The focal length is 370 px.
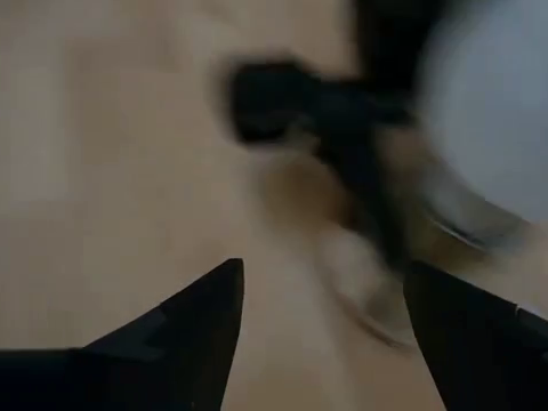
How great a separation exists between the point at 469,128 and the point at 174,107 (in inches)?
8.30

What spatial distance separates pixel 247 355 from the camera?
7.48 inches

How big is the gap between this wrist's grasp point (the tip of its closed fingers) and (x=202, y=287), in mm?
39

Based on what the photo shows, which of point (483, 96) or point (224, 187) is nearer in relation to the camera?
point (483, 96)

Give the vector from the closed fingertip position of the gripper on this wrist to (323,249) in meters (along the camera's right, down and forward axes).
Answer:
(0.014, 0.006, 0.101)

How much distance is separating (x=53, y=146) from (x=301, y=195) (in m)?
0.173

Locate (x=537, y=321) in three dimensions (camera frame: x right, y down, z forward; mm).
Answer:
(49, 21, 66)

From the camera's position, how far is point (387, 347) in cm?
18.5

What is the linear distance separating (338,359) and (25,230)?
20.0 cm

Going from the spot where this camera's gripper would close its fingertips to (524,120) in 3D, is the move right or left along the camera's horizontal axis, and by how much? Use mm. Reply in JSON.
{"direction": "right", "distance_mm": 47}

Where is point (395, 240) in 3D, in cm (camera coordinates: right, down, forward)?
(6.5, 1.9, 19.7)

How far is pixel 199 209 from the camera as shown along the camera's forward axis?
226 mm

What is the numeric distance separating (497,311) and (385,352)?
0.127 m

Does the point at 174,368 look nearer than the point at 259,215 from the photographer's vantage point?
Yes

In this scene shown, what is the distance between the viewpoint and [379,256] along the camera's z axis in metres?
0.203

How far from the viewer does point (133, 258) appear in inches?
8.54

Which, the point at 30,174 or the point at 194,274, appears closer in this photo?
the point at 194,274

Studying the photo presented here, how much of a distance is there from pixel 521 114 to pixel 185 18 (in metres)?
0.277

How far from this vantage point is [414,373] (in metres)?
0.180

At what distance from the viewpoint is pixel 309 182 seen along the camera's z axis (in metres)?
0.228

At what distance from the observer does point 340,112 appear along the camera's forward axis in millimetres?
178

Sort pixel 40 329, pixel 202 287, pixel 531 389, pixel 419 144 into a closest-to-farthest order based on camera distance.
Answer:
pixel 531 389 < pixel 202 287 < pixel 40 329 < pixel 419 144

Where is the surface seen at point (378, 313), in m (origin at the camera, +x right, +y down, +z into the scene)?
(0.055, 0.057, 0.192)

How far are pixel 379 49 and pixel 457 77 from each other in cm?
10.5

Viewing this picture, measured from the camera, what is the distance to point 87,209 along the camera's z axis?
0.763ft

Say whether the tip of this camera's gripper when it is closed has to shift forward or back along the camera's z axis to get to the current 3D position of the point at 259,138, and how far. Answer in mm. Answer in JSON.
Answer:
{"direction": "forward", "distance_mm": 81}

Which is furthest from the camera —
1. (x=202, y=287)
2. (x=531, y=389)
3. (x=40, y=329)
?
(x=40, y=329)
